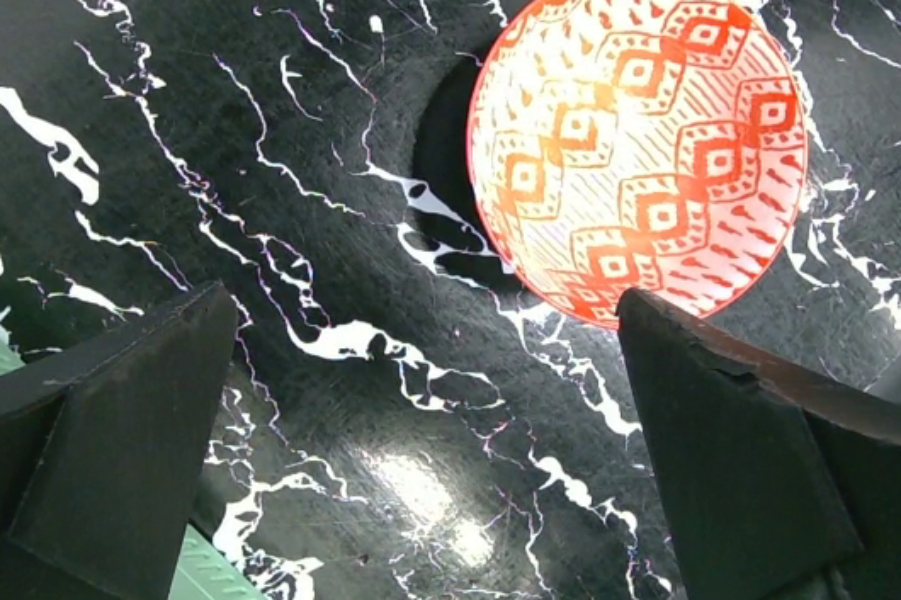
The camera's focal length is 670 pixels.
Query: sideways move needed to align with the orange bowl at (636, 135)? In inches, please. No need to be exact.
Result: Approximately 3 inches to the right.
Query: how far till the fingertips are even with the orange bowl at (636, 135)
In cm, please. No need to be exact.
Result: 11 centimeters along the approach axis.
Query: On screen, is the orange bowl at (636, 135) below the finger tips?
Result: No.
